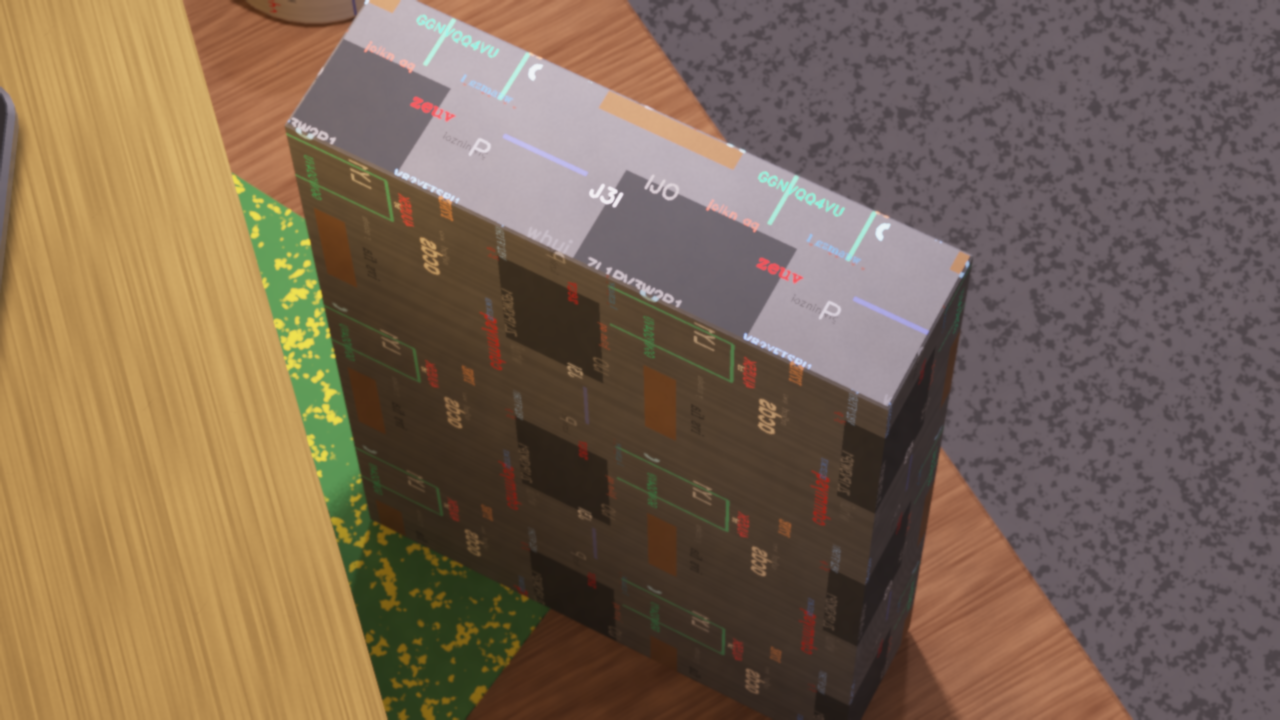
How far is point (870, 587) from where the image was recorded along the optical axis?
1.052m

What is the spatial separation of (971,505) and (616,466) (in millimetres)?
214

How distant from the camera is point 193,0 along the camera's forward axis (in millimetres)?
1323

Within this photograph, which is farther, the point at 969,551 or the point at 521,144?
the point at 969,551

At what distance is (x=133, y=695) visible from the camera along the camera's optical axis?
757mm

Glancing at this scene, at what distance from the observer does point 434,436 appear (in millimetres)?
1117

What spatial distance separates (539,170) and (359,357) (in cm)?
15.9

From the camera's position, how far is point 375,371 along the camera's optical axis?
109.3 cm

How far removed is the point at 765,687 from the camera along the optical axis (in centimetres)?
116.5

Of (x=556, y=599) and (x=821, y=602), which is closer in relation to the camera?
(x=821, y=602)

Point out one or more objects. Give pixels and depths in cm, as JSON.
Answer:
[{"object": "box", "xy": [627, 360], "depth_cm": 98.1}]

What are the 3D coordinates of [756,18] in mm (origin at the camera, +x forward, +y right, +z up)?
(2036, 71, 207)

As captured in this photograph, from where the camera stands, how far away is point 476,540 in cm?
118.6

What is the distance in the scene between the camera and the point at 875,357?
36.47 inches

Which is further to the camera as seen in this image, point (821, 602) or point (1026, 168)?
point (1026, 168)

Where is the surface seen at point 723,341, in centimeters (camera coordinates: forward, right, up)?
(93.6, 2.3, 0.5)

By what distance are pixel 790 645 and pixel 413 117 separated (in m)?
0.254

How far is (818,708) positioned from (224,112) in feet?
1.123
